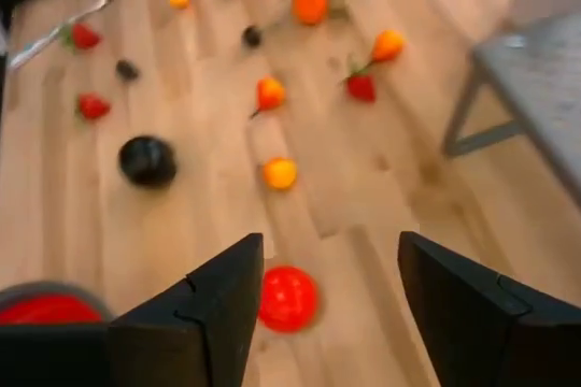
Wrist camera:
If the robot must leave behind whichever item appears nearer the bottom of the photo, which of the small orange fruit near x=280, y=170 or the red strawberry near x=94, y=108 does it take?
the red strawberry

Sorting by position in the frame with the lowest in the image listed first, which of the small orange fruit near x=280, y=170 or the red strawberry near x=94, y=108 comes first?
the small orange fruit

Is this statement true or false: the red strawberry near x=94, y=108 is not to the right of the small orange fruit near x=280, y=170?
true

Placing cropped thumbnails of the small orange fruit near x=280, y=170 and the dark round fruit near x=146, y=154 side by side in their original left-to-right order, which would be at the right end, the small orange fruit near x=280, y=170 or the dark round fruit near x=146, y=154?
the small orange fruit

